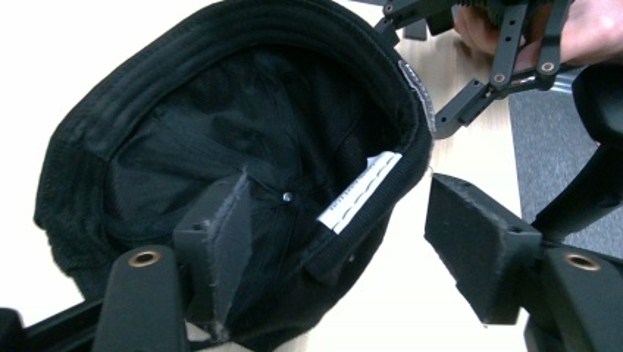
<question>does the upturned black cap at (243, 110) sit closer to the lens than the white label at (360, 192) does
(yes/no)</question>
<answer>No</answer>
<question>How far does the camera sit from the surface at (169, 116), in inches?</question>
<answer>9.0 in</answer>
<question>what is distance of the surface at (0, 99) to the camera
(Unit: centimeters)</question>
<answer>24.2 cm</answer>
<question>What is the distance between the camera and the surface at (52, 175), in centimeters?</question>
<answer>18.2 cm</answer>
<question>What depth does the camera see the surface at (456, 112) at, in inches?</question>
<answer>7.3 in</answer>
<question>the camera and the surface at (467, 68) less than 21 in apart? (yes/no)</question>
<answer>Yes</answer>
